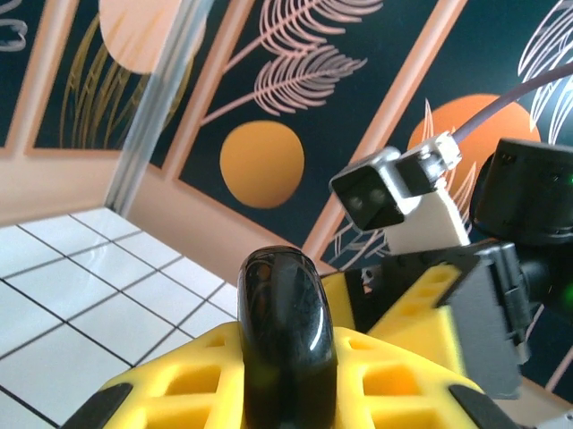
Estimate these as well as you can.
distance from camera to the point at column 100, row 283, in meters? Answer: That's 0.512 meters.
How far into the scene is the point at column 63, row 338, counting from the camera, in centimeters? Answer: Around 40.0 centimeters.
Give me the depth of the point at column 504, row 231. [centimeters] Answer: Maybe 23.1 centimeters.
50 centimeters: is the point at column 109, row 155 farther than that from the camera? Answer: yep
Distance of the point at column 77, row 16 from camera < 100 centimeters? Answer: yep
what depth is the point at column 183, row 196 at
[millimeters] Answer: Looks like 768 millimeters.
